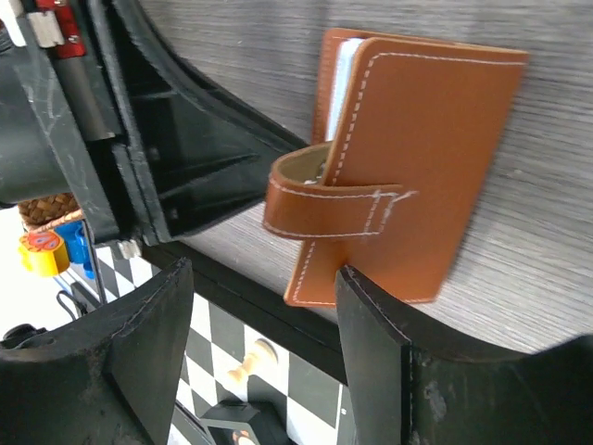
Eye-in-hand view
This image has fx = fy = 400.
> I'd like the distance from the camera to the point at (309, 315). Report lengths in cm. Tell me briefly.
The distance between the lens and the point at (309, 315) is 25.5cm.
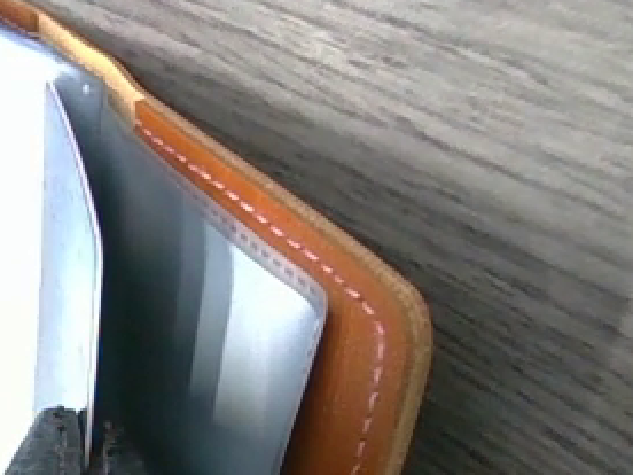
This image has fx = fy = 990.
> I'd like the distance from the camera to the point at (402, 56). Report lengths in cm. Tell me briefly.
The distance between the lens and the point at (402, 56) is 10.8cm.
